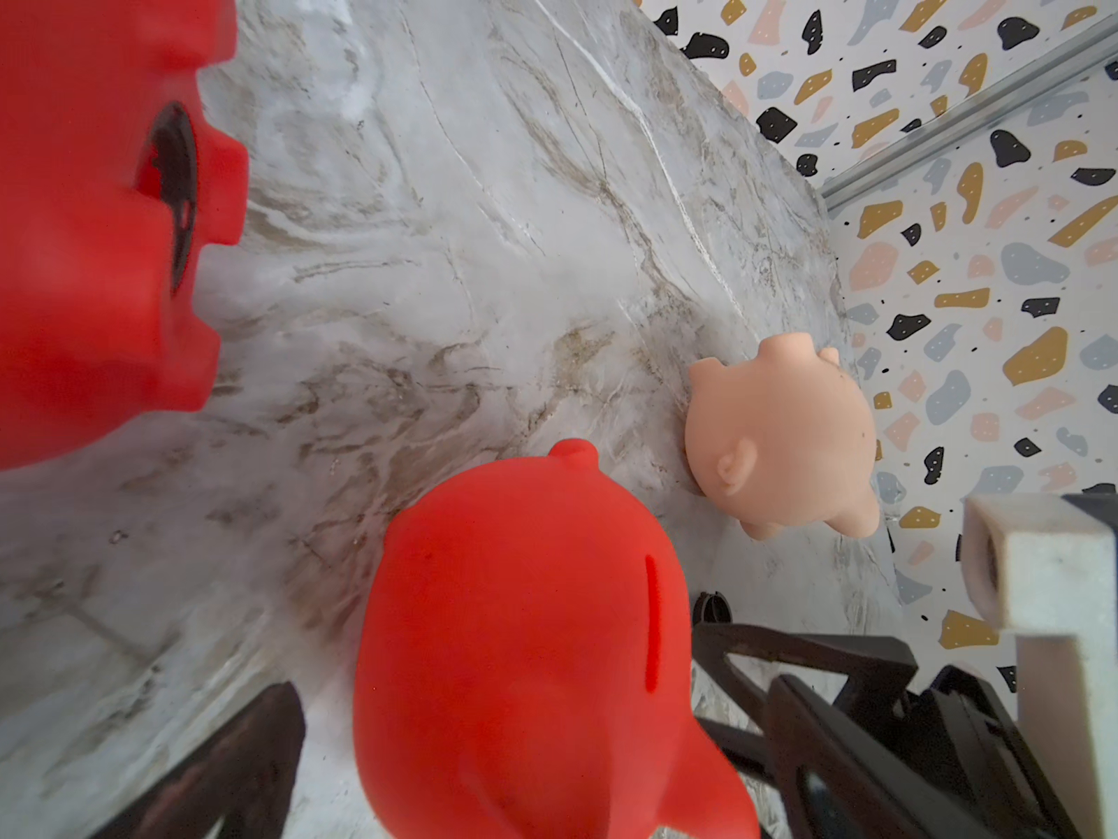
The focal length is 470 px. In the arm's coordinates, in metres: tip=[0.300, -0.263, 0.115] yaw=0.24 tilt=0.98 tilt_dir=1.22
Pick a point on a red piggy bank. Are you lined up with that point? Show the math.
Red piggy bank: at (56, 176)
Going straight down, the gripper lands at: (355, 653)
Gap right in the picture: about -0.086 m
Gap up in the picture: about 0.077 m
Picture right, in the arm's axes = (cos(yaw), sin(yaw)) = (cos(0.24), sin(0.24)) = (0.971, 0.238)
Picture up, in the arm's axes = (-sin(yaw), cos(yaw)) = (-0.238, 0.971)
Move = gap right * picture right + gap up * picture up = -0.086 * (0.971, 0.238) + 0.077 * (-0.238, 0.971) = (-0.102, 0.054) m
Goal = tip + move = (0.300, -0.263) + (-0.102, 0.054) = (0.198, -0.209) m
Length of the move = sqrt((-0.102)^2 + 0.054^2) = 0.115 m
Lined up (within 0.02 m)? 0.115 >= 0.02, so no
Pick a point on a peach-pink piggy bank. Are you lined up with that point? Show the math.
Peach-pink piggy bank: at (778, 432)
Going straight down, the gripper lands at: (355, 653)
Gap right in the picture: about 0.189 m
Gap up in the picture: about 0.096 m
Picture right, in the arm's axes = (cos(yaw), sin(yaw)) = (cos(0.24), sin(0.24)) = (0.971, 0.238)
Picture up, in the arm's axes = (-sin(yaw), cos(yaw)) = (-0.238, 0.971)
Move = gap right * picture right + gap up * picture up = 0.189 * (0.971, 0.238) + 0.096 * (-0.238, 0.971) = (0.161, 0.138) m
Goal = tip + move = (0.300, -0.263) + (0.161, 0.138) = (0.461, -0.125) m
Length of the move = sqrt(0.161^2 + 0.138^2) = 0.212 m
Lined up (within 0.02 m)? 0.212 >= 0.02, so no
